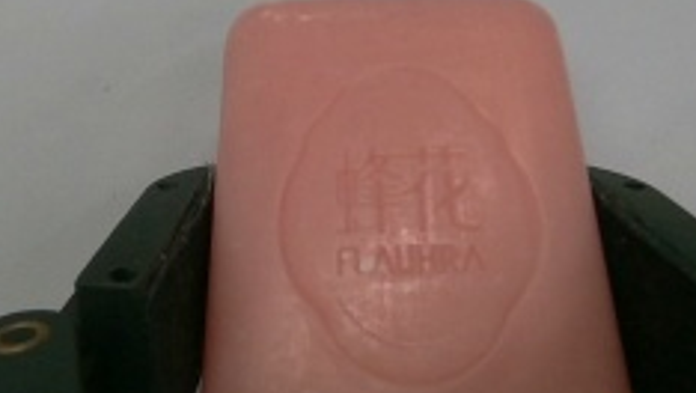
Tell me the distance between the camera and the pink soap bar seen at column 408, row 266.
Answer:
71 mm
Estimate the camera's range to the point at column 462, row 159.
Answer:
76 mm
From the pink soap bar seen at column 408, row 266, how far is the point at column 191, row 257?
Answer:
27 mm
For the point at column 108, row 75 and the point at column 432, row 245, whose distance to the camera is larger?
Answer:
the point at column 108, row 75
Camera distance of the point at column 560, row 382?
Answer:
69 mm
